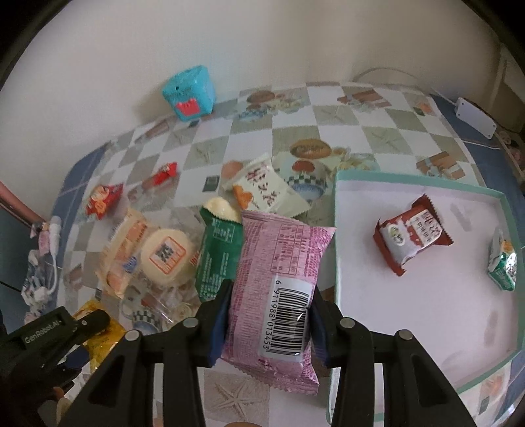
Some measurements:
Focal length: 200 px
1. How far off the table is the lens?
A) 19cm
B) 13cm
A) 19cm
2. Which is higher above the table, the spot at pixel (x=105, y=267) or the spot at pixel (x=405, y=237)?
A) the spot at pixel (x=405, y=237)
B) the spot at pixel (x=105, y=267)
B) the spot at pixel (x=105, y=267)
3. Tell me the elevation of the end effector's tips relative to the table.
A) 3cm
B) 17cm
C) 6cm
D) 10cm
C) 6cm
